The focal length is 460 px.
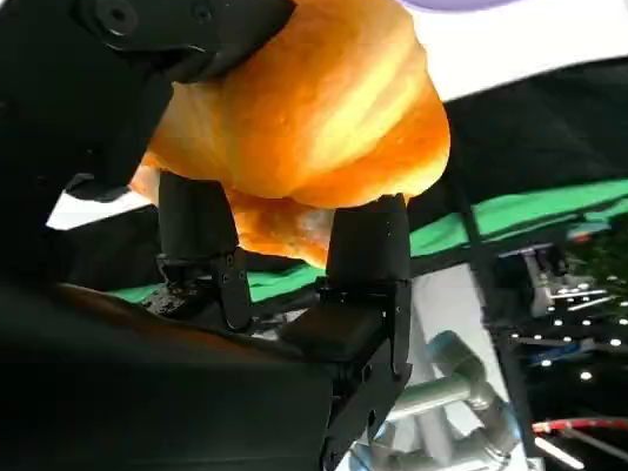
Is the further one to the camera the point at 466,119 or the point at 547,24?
the point at 466,119

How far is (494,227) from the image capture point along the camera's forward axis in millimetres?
865

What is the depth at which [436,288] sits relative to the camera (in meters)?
1.822

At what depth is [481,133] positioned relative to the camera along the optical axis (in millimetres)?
749

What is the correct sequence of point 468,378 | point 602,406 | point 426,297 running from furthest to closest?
point 602,406 > point 426,297 > point 468,378

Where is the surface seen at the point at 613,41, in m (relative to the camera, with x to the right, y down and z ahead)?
(0.288, -0.187, 0.432)

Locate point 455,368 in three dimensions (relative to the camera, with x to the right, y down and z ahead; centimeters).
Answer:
(38.4, 36.1, 121.5)

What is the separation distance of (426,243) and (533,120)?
0.269 m

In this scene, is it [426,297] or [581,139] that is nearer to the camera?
[581,139]

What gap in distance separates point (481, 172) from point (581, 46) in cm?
32.5

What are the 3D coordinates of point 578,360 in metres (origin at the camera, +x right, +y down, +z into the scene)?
(2.513, 1.189, 4.186)

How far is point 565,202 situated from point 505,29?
0.569 m

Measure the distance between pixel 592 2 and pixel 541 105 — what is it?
43.1 centimetres

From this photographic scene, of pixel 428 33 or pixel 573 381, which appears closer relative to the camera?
pixel 428 33

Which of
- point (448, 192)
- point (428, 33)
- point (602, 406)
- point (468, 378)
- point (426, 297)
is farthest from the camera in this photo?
point (602, 406)

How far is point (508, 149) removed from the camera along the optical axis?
29.28 inches

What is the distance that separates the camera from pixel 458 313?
1.821m

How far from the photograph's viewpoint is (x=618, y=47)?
447 mm

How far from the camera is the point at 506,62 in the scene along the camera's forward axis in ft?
1.380

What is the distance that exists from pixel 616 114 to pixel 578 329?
13.605 feet

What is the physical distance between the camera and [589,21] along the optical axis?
381 mm

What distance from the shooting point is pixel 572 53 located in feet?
1.430

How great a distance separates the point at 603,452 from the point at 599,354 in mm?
970
